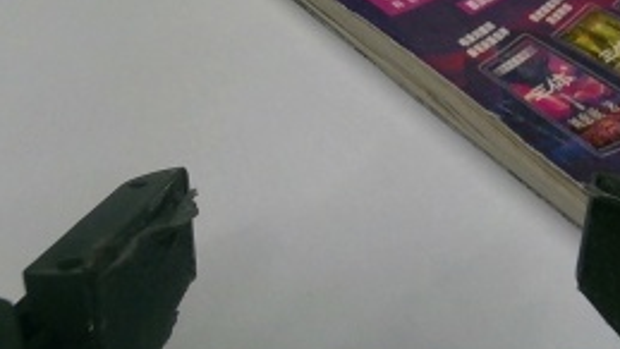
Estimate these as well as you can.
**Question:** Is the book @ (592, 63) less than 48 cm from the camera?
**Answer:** yes

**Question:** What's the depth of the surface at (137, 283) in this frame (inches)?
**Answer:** Close to 3.0 in.

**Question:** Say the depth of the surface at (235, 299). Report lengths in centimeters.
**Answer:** It's about 14.3 cm away.

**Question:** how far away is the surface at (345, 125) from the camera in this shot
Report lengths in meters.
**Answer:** 0.190 m or so.

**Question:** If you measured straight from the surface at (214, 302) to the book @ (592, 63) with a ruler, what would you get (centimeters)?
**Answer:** Looks like 17.6 cm.

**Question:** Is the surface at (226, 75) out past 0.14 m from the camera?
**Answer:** yes

